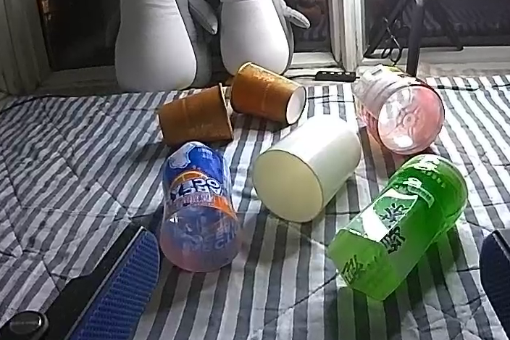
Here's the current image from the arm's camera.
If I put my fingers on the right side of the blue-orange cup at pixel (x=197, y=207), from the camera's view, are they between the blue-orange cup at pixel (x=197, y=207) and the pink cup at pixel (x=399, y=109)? yes
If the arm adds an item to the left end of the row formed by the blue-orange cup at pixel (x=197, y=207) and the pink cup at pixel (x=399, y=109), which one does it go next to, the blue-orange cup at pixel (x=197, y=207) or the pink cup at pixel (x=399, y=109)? the blue-orange cup
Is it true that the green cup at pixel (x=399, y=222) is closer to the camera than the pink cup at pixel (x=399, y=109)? yes
